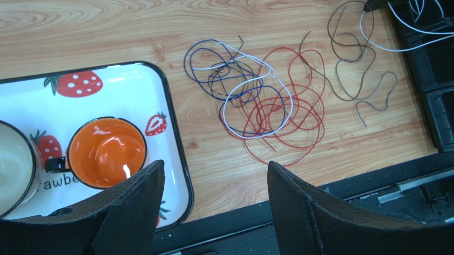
- After rotating the image 360 degrees, does the white cup appear to the left of the orange mug?
[A] yes
[B] no
- [A]
- If the robot kept only the right half of the image, would the white cup still be visible?
[A] no
[B] yes
- [A]
- Would panning the wrist camera slightly left bring the orange mug nearer the image centre?
[A] no
[B] yes
- [B]
